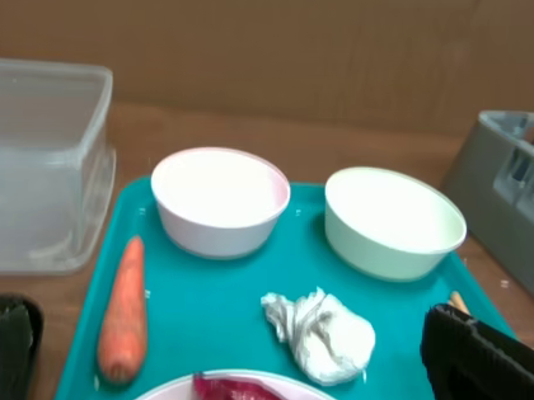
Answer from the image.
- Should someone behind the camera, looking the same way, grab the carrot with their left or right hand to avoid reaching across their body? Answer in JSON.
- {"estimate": "left"}
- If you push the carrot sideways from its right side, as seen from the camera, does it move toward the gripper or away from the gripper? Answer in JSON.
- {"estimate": "away from the gripper"}
